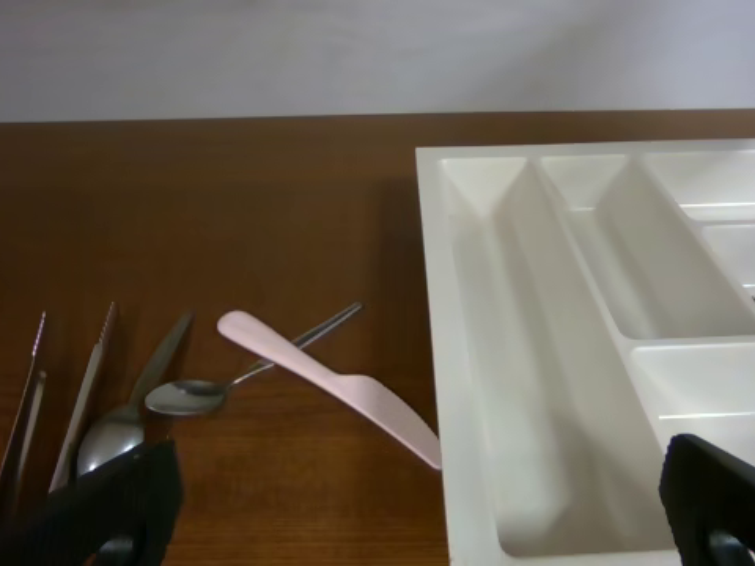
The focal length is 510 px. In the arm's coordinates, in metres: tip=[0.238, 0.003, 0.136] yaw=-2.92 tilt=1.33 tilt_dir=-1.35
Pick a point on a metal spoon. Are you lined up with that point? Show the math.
Metal spoon: pixel (187, 398)
Spot straight below the gripper: below the picture
Offset right in the picture ≈ -0.130 m
Offset up in the picture ≈ 0.122 m
Picture right, in the arm's axes = (cos(yaw), sin(yaw)) = (cos(-2.92), sin(-2.92)) = (-0.976, -0.220)
Picture up, in the arm's axes = (-sin(yaw), cos(yaw)) = (0.220, -0.976)
Move = offset right × picture right + offset up × picture up = -0.130 × (-0.976, -0.220) + 0.122 × (0.220, -0.976) = (0.154, -0.090) m
New position = tip + move = (0.238, 0.003) + (0.154, -0.090) = (0.392, -0.087) m
Length of the move = √(0.154² + (-0.090)²) = 0.178 m
Lined up (within 0.02 m)? 0.178 ≥ 0.02, so no
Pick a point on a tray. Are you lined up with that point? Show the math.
Tray: pixel (609, 244)
Spot straight below the gripper: below the picture
Offset right in the picture ≈ 0.143 m
Offset up in the picture ≈ 0.277 m
Picture right, in the arm's axes = (cos(yaw), sin(yaw)) = (cos(-2.92), sin(-2.92)) = (-0.976, -0.220)
Picture up, in the arm's axes = (-sin(yaw), cos(yaw)) = (0.220, -0.976)
Move = offset right × picture right + offset up × picture up = 0.143 × (-0.976, -0.220) + 0.277 × (0.220, -0.976) = (-0.079, -0.302) m
New position = tip + move = (0.238, 0.003) + (-0.079, -0.302) = (0.159, -0.299) m
Length of the move = √((-0.079)² + (-0.302)²) = 0.312 m
Lined up (within 0.02 m)? 0.312 ≥ 0.02, so no
